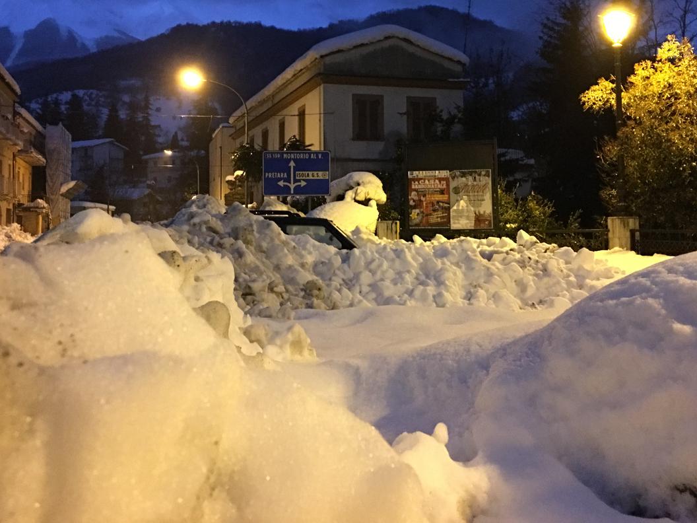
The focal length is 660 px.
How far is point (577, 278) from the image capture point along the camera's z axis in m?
10.7

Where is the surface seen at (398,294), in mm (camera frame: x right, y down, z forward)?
(699, 459, 9234)

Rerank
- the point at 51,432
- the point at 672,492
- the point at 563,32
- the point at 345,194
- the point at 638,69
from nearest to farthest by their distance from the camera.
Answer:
1. the point at 51,432
2. the point at 672,492
3. the point at 638,69
4. the point at 345,194
5. the point at 563,32

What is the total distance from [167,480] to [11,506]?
0.37 meters

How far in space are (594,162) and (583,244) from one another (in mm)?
10872

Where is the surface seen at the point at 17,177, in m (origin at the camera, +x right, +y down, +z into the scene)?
(-25.99, -6.60, 51.59)

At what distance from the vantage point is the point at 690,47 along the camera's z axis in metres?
15.4

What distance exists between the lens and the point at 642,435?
2932 millimetres

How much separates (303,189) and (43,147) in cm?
5113

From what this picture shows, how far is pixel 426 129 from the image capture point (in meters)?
27.1

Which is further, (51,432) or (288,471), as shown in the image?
(288,471)

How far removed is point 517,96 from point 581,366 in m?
44.0

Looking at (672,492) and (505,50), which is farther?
(505,50)

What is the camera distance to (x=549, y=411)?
11.0ft

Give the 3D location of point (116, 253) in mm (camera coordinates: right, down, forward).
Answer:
(-814, -29, 2305)

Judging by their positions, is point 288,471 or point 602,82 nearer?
point 288,471

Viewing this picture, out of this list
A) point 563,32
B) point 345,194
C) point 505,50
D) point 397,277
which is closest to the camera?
point 397,277

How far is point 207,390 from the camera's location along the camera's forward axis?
194cm

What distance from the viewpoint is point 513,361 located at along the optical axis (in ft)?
12.9

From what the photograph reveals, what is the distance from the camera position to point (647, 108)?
15508 mm

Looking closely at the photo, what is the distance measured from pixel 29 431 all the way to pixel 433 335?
5.62 m

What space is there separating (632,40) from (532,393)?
2907cm

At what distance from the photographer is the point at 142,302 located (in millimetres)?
2144
